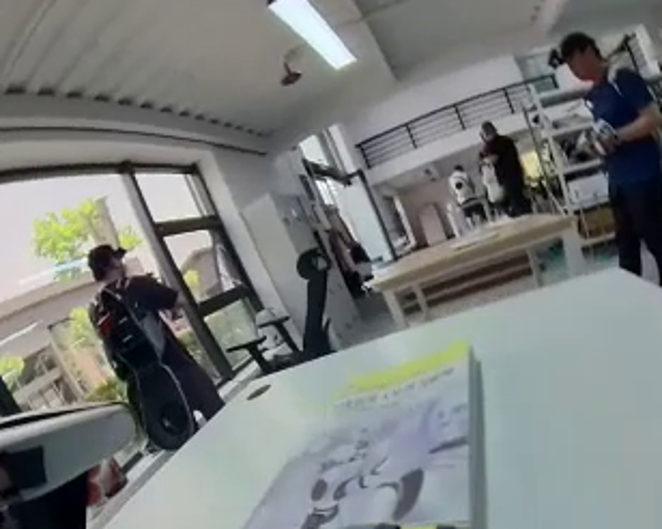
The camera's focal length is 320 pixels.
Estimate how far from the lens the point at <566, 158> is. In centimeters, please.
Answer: About 309.4 centimeters.
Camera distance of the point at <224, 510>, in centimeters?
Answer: The point at <224, 510> sits about 28.4 centimeters away.
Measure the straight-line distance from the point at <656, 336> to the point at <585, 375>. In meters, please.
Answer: It comes to 0.094 meters.
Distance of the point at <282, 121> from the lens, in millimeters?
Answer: I'd estimate 4429 millimeters.
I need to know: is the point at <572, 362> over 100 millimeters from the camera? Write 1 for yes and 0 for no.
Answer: 1
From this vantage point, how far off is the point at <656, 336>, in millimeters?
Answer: 211 millimeters, roughly.
